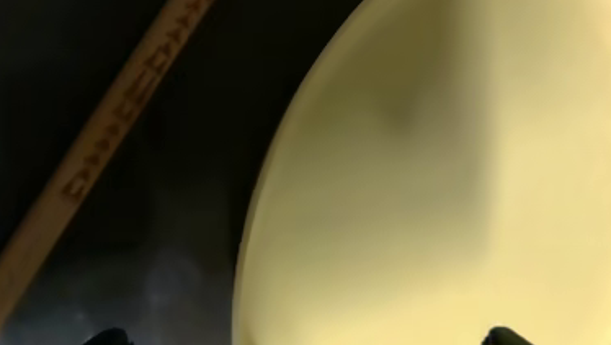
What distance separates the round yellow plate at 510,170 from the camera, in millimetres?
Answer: I'd estimate 157 millimetres.
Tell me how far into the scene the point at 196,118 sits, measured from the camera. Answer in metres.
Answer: Around 0.114 metres.
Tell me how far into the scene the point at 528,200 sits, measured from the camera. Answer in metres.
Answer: I'd estimate 0.163 metres.
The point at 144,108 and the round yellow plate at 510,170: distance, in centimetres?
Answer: I'd say 10.6 centimetres.
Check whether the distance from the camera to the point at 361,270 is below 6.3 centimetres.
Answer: no
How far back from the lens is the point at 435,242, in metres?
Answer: It's roughly 0.150 metres from the lens.
